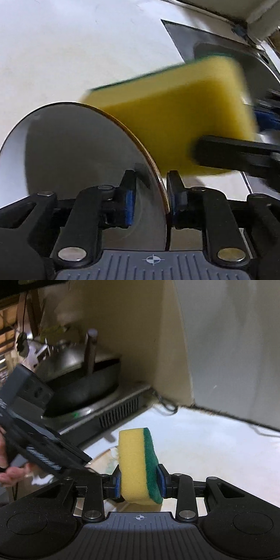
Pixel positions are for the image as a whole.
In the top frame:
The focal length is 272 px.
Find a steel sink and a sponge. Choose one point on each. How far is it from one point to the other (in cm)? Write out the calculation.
Steel sink: at (260, 75), depth ≈ 58.1 cm
Sponge: at (178, 112), depth ≈ 14.2 cm
Offset in the image plane ≈ 24.6 cm
Depth offset = 58.1 - 14.2 = 43.9 cm
Straight-line distance = √(offset in the image plane² + depth offset²) = √(24.6² + 43.9²) = 50.3 cm
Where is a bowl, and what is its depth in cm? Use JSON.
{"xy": [69, 159], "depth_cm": 15.1}
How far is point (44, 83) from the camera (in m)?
0.23
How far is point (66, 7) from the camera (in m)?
0.31
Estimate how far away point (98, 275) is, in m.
0.05
